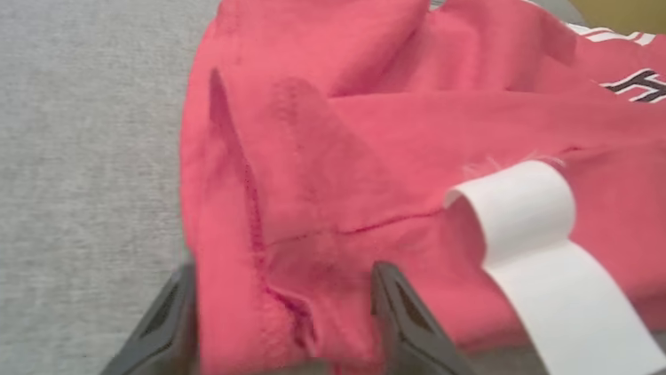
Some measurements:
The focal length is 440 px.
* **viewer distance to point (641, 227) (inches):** 4.9
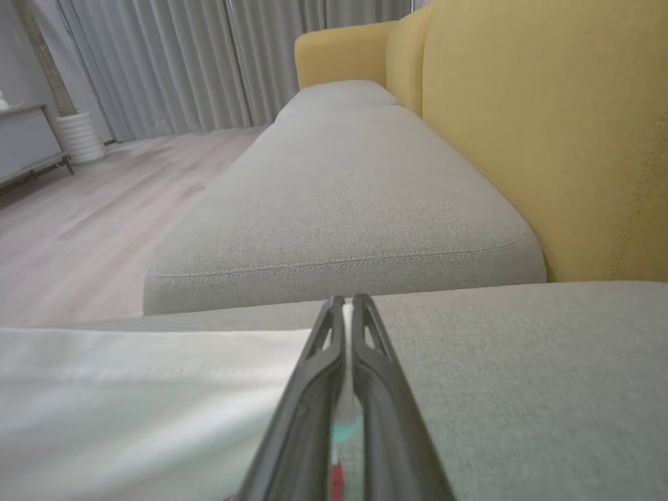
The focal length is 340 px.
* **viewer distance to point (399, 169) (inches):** 24.2
